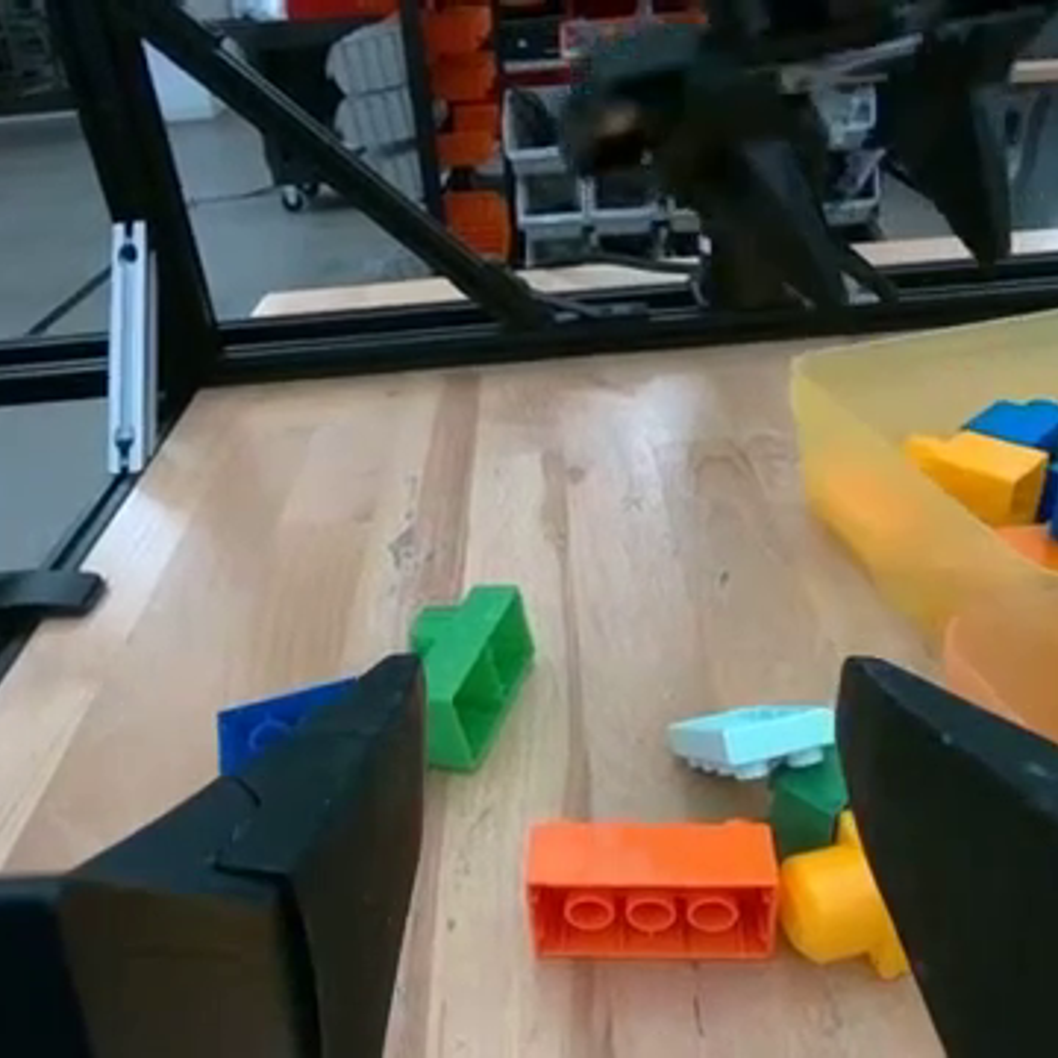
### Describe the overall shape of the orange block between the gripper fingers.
It is a long rectangular box shape with an open side.

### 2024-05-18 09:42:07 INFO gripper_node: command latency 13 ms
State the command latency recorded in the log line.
The recorded command latency is 13 ms.

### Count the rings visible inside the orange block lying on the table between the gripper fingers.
Three rings

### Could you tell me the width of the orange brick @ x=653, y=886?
About 35 millimeters.

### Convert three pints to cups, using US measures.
Six cups

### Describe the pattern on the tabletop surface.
It has a light wood grain with some darker streaks and small dark marks.

